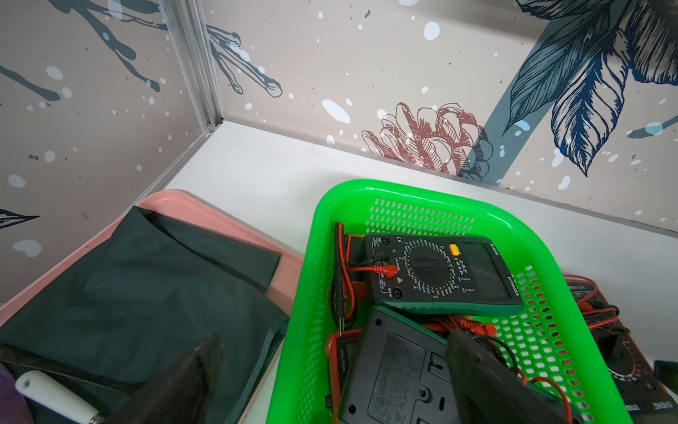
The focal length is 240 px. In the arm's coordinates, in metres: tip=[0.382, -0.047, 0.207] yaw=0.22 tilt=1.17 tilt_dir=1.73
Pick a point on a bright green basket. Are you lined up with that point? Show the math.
Bright green basket: pixel (549, 337)
Where the gripper would land, going straight down: (312, 382)
Offset right in the image: about 0.230 m
Offset up in the image: about 0.034 m
Image right, in the arm's axes = (cos(yaw), sin(yaw)) = (cos(0.22), sin(0.22)) = (0.976, 0.218)
Image up, in the arm's axes = (-sin(yaw), cos(yaw)) = (-0.218, 0.976)
Move = offset right * image right + offset up * image up = 0.230 * (0.976, 0.218) + 0.034 * (-0.218, 0.976) = (0.217, 0.083) m
Goal = tip + move = (0.382, -0.047) + (0.217, 0.083) = (0.599, 0.036) m
Length of the move = sqrt(0.217^2 + 0.083^2) = 0.232 m
Lined up (within 0.02 m)? 0.232 >= 0.02, so no
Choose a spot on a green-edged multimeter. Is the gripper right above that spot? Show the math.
Green-edged multimeter: pixel (453, 277)
Where the gripper would land, going straight down: (312, 382)
Offset right in the image: about 0.142 m
Offset up in the image: about 0.084 m
Image right, in the arm's axes = (cos(yaw), sin(yaw)) = (cos(0.22), sin(0.22)) = (0.976, 0.218)
Image up, in the arm's axes = (-sin(yaw), cos(yaw)) = (-0.218, 0.976)
Move = offset right * image right + offset up * image up = 0.142 * (0.976, 0.218) + 0.084 * (-0.218, 0.976) = (0.120, 0.113) m
Goal = tip + move = (0.382, -0.047) + (0.120, 0.113) = (0.502, 0.066) m
Length of the move = sqrt(0.120^2 + 0.113^2) = 0.165 m
Lined up (within 0.02 m)? 0.165 >= 0.02, so no
